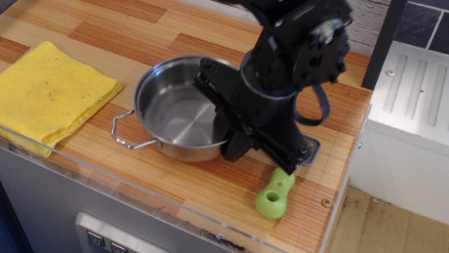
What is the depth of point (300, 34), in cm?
24.7
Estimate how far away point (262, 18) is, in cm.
22.6
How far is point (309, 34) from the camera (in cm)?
24.9
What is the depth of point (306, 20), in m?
0.236
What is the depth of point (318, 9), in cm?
23.2
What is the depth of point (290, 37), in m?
0.247
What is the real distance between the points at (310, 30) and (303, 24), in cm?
0.9
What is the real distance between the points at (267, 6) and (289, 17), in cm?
1.2
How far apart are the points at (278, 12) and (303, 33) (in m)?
0.024
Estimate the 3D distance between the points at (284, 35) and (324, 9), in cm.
2.3
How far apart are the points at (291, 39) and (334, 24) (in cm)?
2.3
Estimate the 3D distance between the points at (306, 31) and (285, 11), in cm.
2.4
